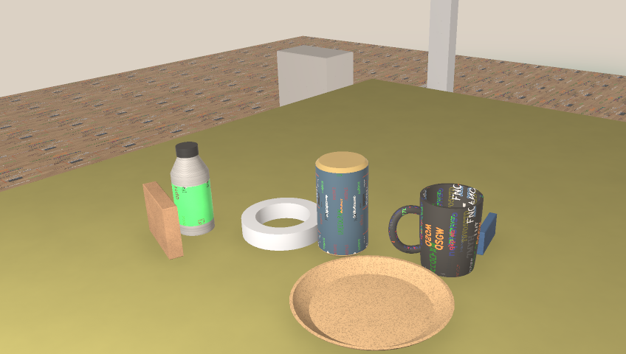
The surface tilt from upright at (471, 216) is 1 deg.
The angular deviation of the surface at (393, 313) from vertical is 90 deg.
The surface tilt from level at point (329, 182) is 90 deg.
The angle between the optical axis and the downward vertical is 67 deg.
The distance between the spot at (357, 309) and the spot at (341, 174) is 0.161m.
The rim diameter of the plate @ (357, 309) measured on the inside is 0.169m.
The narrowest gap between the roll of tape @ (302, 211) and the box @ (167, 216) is 0.085m.
